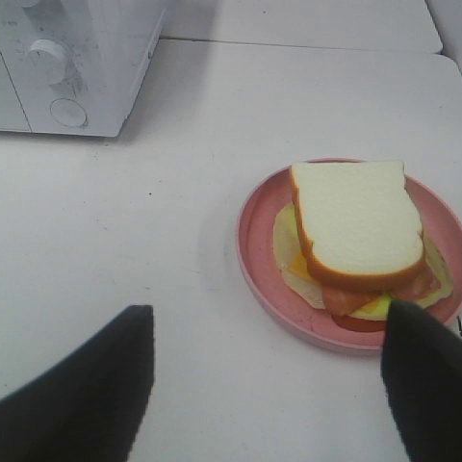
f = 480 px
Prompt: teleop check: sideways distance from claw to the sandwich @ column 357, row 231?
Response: 76 mm to the right

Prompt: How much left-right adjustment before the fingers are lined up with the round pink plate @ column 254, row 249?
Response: 6 mm to the left

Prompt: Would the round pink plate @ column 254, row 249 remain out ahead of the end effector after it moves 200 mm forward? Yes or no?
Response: yes

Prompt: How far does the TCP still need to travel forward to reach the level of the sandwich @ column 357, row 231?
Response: 251 mm

